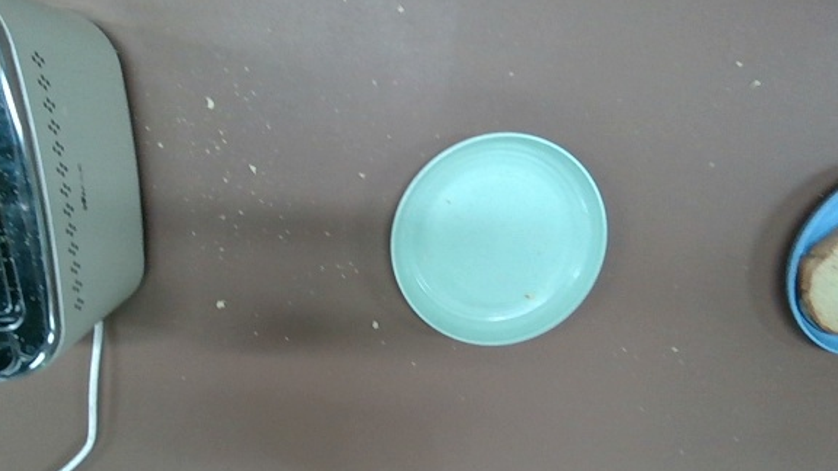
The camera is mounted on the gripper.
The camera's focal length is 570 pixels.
Input: Does the green plate at 499,228 measure less than 41 centimetres in width?
[A] Yes [B] No
Output: [A] Yes
Input: In the frame, is the green plate at 499,228 to the right or to the left of the toaster?
[A] right [B] left
Output: [A] right
Input: Which way, closer to the camera or farther from it, must the green plate at 499,228 be carried to arrive at the toaster?
[A] farther [B] closer
Output: [B] closer
